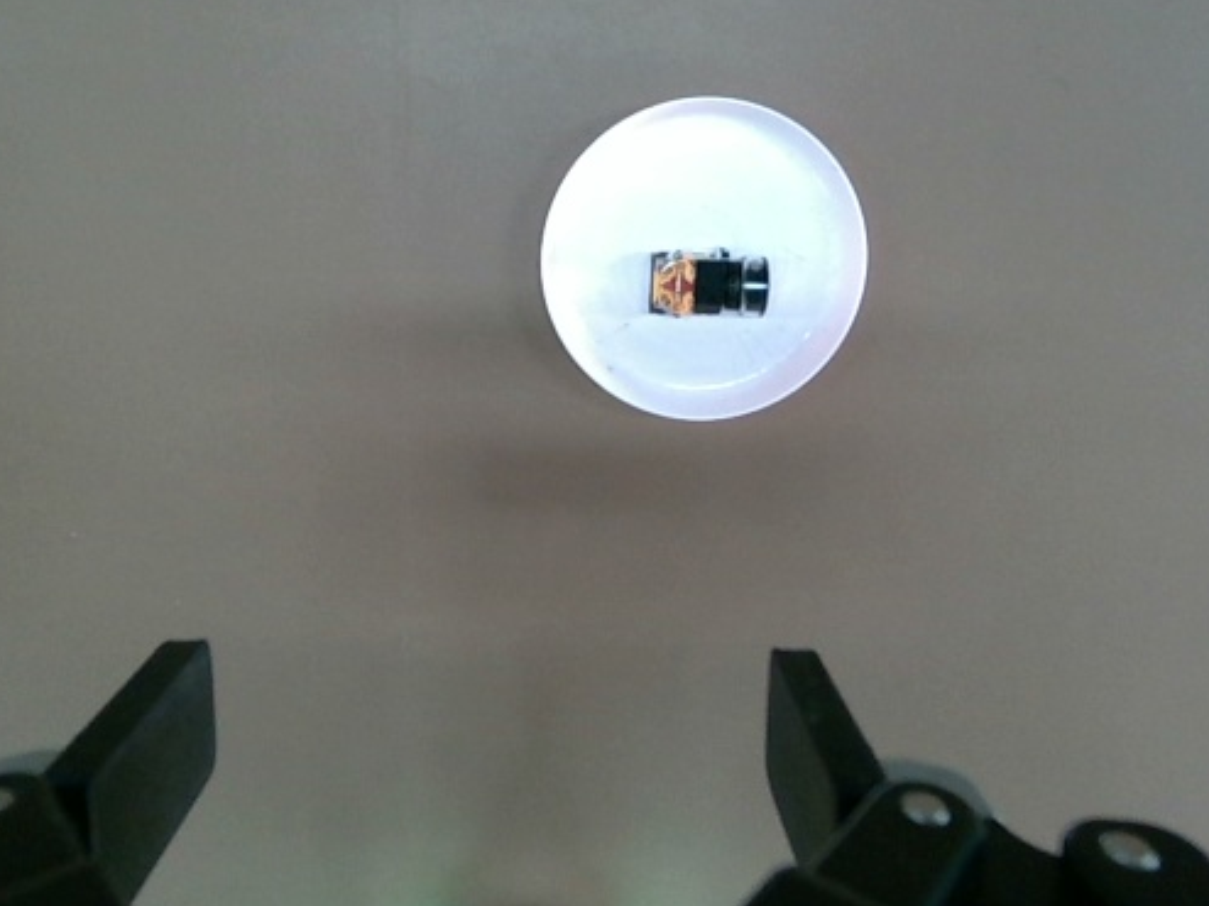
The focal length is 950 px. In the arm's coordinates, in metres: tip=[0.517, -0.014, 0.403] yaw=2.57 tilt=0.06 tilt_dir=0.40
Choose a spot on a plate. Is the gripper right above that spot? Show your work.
Plate: pixel (693, 175)
Spot straight below the gripper: (561, 315)
Error right in the image ≈ 0.077 m
Error up in the image ≈ 0.080 m
Image right, in the arm's axes = (cos(yaw), sin(yaw)) = (cos(2.57), sin(2.57)) = (-0.841, 0.541)
Image up, in the arm's axes = (-sin(yaw), cos(yaw)) = (-0.541, -0.841)
Move = error right × image right + error up × image up = 0.077 × (-0.841, 0.541) + 0.080 × (-0.541, -0.841) = (-0.108, -0.026) m
Target = tip + move = (0.517, -0.014) + (-0.108, -0.026) = (0.409, -0.040) m
Distance to move = √((-0.108)² + (-0.026)²) = 0.111 m
Lined up (within 0.02 m)? 0.111 ≥ 0.02, so no
